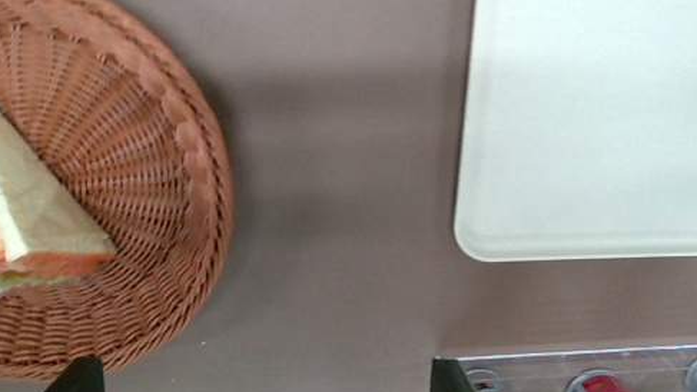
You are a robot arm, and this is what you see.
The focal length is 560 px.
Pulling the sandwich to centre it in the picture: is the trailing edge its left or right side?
Left.
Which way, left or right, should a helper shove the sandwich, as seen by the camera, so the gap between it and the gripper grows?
Left.
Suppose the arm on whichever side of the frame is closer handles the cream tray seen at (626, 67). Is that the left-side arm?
No.
